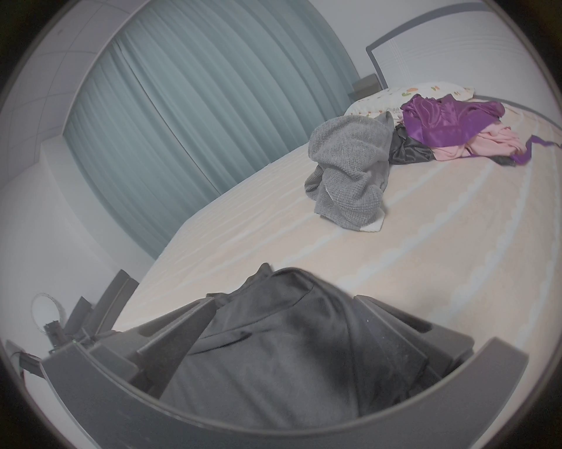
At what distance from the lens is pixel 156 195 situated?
1.380 metres

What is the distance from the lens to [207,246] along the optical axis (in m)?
0.436

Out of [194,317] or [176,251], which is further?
[176,251]

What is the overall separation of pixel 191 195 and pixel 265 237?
1472 mm

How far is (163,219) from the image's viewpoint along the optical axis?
5.084 feet

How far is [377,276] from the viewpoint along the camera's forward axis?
0.132 m

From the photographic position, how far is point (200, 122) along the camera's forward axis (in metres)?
1.061

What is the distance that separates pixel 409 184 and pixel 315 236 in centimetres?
17.8

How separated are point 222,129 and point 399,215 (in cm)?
140.9

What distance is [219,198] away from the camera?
3.478ft

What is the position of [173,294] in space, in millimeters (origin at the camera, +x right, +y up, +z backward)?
(-281, -183, -324)

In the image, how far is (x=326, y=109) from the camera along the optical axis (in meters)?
1.104

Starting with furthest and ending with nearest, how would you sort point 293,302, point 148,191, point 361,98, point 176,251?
1. point 148,191
2. point 361,98
3. point 176,251
4. point 293,302

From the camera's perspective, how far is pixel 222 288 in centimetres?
24.5

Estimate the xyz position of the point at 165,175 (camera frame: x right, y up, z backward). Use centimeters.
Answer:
(-117.9, 50.2, -127.9)

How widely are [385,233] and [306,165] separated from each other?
437 millimetres

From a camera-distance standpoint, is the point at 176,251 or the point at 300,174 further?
the point at 176,251

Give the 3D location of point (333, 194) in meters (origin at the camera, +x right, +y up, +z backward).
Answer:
(0.070, 0.041, -0.192)

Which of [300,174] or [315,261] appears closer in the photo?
[315,261]

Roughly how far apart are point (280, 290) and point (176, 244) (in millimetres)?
847

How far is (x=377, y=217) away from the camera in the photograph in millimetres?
177

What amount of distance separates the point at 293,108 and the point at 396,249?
1.359 meters

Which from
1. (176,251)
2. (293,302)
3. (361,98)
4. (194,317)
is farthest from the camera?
(361,98)
